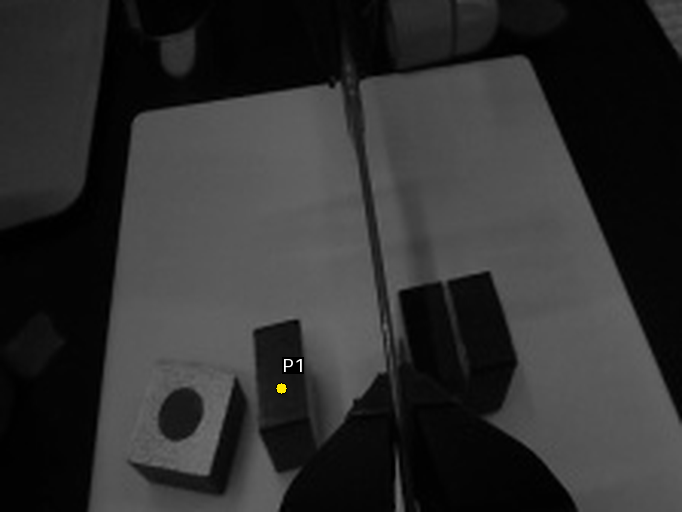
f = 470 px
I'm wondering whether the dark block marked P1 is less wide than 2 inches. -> yes
